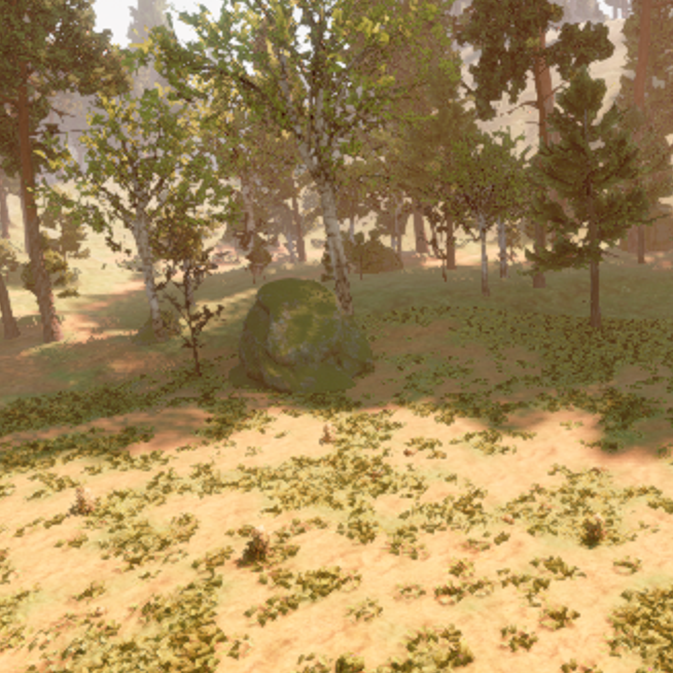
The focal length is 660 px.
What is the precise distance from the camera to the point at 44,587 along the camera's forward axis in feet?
59.2

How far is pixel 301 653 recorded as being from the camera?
46.9ft

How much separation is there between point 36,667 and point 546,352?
25.9 m

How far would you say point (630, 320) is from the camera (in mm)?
36023

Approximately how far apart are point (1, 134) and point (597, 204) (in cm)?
3633

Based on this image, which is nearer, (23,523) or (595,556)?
(595,556)

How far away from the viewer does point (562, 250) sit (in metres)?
31.9

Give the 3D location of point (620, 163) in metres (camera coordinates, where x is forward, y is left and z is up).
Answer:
(31.25, -14.59, 8.89)

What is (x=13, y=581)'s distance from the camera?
728 inches

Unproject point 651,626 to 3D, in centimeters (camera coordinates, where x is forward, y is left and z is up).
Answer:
(1335, -674, -619)

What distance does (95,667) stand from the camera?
14.7 metres

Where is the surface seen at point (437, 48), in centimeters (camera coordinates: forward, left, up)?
(5755, -932, 2611)

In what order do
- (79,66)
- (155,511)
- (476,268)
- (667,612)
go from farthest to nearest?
(476,268) > (79,66) > (155,511) > (667,612)

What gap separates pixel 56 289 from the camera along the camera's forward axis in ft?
212

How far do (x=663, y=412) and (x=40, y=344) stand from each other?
37.5m

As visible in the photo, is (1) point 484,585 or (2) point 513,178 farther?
(2) point 513,178

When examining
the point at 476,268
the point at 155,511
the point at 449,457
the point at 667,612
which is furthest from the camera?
the point at 476,268

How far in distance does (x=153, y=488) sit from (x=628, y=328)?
2551cm

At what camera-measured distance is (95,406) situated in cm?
3437

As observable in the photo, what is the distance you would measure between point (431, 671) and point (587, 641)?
3.34m

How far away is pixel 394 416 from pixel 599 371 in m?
10.9

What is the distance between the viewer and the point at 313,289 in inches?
1461

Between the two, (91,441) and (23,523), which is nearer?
(23,523)
